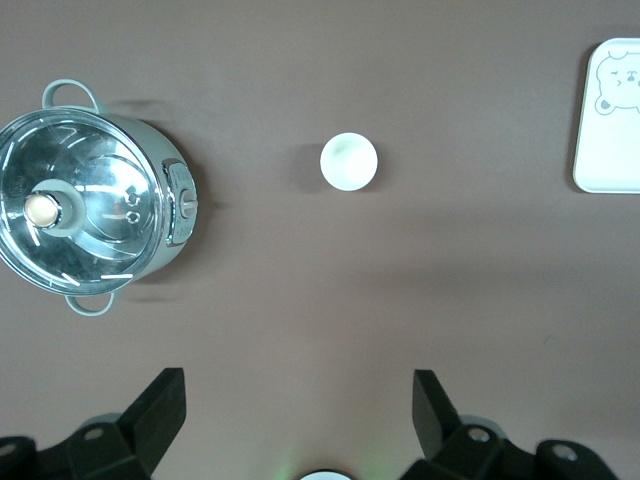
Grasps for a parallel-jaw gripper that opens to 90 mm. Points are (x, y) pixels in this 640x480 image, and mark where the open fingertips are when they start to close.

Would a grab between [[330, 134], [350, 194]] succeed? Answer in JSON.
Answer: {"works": true}

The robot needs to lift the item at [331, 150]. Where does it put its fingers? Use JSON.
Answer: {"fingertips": [[336, 132], [359, 191]]}

